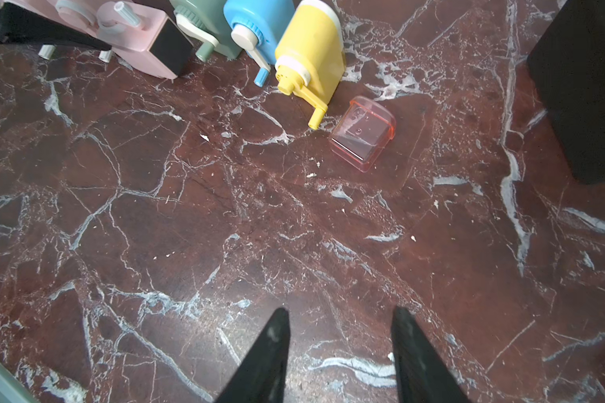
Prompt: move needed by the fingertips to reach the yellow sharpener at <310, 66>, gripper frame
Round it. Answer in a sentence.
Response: For the jaws to reach the yellow sharpener at <310, 66>, they need to travel 1 inch left, 2 inches up and 8 inches forward.

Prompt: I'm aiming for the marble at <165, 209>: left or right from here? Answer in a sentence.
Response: With respect to the fingers, the marble at <165, 209> is located on the left.

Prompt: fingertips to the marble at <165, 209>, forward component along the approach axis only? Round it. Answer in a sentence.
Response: Depth-wise, along the approach, the marble at <165, 209> lies in front of the fingers by 8 inches.

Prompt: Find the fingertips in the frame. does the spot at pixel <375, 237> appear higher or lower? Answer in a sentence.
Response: In the frame, the spot at pixel <375, 237> appears higher than the fingertips.

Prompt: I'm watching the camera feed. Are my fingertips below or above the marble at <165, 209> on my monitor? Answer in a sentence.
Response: In the camera image, the fingertips are below the marble at <165, 209>.

